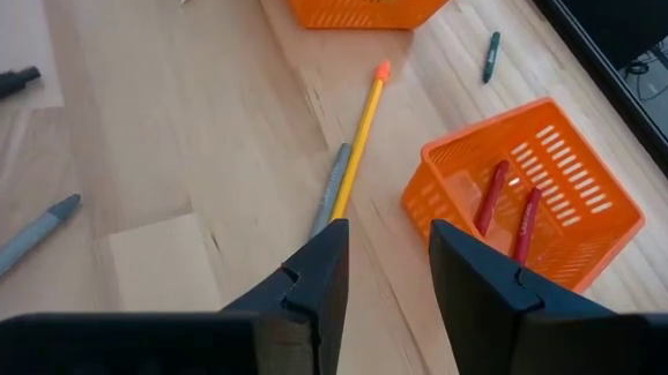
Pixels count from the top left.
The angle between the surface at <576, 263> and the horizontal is 82 deg.
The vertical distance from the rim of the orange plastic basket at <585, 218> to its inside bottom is 56mm.
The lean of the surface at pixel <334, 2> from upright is 11 deg.
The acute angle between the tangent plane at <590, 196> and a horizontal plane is 78 deg.
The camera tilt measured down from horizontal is 57 deg.
